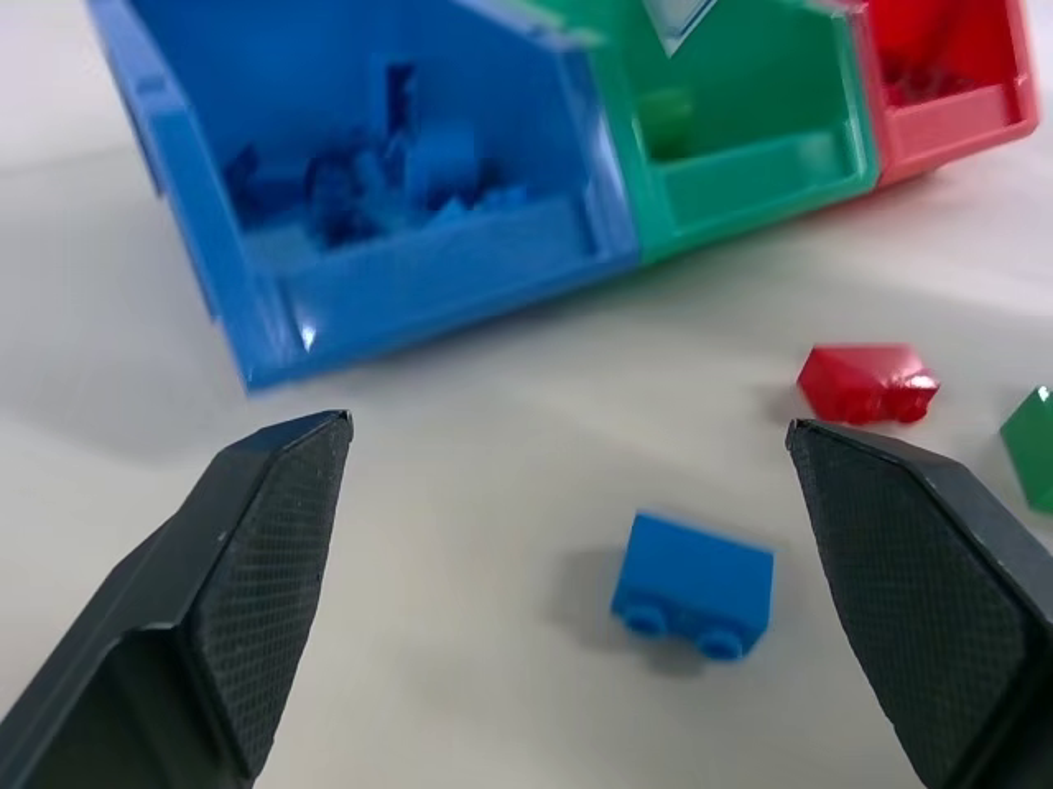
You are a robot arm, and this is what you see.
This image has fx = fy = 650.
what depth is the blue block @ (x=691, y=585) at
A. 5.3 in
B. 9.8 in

A. 5.3 in

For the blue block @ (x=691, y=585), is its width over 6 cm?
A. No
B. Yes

A. No

